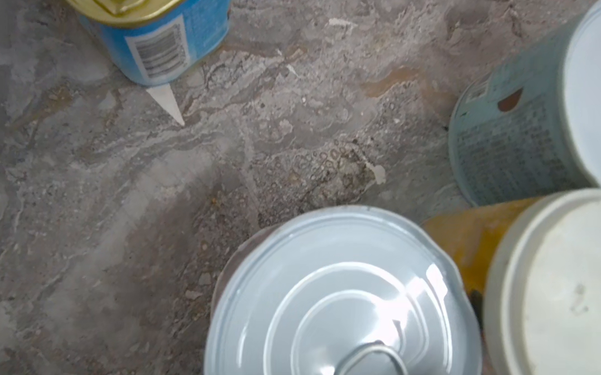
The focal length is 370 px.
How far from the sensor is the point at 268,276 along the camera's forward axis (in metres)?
0.09

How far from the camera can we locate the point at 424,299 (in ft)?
0.32

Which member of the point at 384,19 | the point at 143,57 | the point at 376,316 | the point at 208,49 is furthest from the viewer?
the point at 384,19

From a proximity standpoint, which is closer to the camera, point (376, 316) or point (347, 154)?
point (376, 316)

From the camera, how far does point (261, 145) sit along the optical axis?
0.16m

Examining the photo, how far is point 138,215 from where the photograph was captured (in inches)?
5.76

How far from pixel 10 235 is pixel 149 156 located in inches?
2.16

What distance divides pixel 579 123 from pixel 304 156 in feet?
0.32

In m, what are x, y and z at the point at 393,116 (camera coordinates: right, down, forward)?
(0.043, -0.030, 0.175)

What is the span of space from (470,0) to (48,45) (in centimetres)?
18.8

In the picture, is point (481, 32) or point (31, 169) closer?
point (31, 169)

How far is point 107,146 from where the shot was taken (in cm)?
14.8

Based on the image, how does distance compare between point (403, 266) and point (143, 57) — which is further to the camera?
point (143, 57)

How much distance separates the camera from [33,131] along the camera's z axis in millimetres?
143

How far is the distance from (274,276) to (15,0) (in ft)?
0.47

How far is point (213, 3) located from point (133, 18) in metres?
0.03

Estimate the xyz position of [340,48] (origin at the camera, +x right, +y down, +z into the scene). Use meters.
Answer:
(0.018, -0.058, 0.173)

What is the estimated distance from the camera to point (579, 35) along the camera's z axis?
0.410ft

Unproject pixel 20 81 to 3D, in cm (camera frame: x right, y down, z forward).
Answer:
(-10.4, -3.6, 14.4)

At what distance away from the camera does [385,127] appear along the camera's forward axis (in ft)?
0.57

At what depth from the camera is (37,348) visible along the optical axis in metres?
0.13

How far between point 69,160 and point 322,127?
100mm

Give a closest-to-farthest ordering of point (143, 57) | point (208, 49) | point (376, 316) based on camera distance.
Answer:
point (376, 316)
point (143, 57)
point (208, 49)
